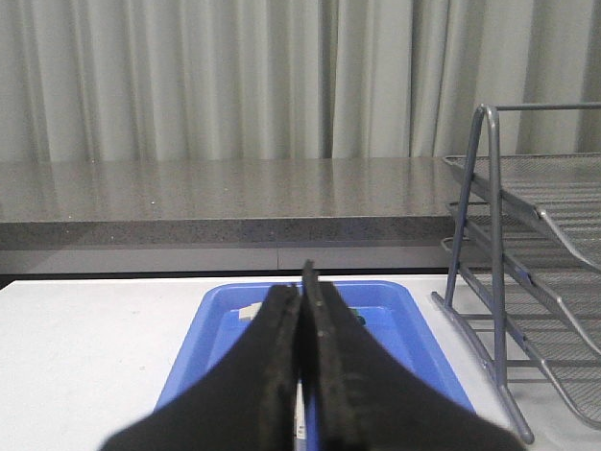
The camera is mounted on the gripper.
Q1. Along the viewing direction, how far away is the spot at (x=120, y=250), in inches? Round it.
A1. 30

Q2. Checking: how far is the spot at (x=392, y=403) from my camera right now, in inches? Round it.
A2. 3

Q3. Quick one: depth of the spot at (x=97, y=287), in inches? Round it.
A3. 29

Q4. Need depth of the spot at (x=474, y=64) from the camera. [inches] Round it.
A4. 51

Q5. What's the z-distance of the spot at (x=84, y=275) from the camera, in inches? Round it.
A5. 30

